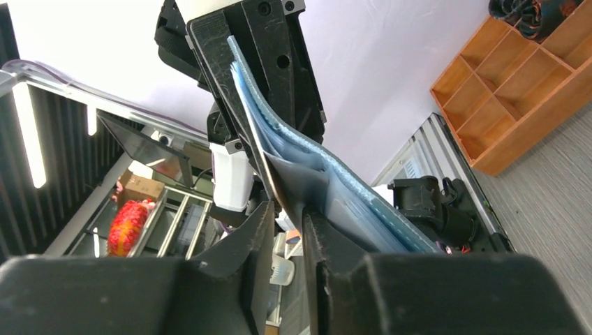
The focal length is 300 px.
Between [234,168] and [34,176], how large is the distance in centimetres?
345.7

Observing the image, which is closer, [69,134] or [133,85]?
[133,85]

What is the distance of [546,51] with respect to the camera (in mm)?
414

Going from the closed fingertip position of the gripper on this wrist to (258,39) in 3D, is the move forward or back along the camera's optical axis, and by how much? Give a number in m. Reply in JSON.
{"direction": "forward", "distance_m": 0.023}

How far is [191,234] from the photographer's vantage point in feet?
13.65

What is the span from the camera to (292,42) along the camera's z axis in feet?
0.64

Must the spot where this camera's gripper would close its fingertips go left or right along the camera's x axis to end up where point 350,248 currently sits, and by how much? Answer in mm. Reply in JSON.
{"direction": "right", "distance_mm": 20}

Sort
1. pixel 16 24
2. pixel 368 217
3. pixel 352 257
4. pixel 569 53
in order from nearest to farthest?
pixel 352 257, pixel 368 217, pixel 569 53, pixel 16 24

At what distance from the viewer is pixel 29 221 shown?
10.353 ft

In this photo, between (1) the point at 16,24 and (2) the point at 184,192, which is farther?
(2) the point at 184,192

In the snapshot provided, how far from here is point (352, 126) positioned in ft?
2.45

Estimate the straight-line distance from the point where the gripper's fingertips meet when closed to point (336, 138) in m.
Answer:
0.65

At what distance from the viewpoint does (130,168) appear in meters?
4.26

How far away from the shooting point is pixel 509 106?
1.528 feet

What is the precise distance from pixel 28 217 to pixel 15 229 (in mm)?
158

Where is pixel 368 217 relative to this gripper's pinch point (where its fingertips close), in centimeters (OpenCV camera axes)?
(3.1, -0.1, -3.9)

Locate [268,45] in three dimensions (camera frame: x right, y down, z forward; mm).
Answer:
(-14, -72, 172)

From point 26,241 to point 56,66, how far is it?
354.6 centimetres

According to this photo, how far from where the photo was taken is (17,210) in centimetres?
292.4

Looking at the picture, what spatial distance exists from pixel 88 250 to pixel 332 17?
435.9cm

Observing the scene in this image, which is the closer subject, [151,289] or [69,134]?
[151,289]

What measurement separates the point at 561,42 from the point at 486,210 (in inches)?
10.17

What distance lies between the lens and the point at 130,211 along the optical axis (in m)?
3.85

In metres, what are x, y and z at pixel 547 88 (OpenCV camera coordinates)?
(0.378, -0.123, 0.442)

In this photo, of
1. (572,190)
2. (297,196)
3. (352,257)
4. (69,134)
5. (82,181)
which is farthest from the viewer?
(82,181)

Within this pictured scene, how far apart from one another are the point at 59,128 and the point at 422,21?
146.08 inches

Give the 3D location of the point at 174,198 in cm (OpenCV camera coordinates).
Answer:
(-172.0, 39.7, 439.1)
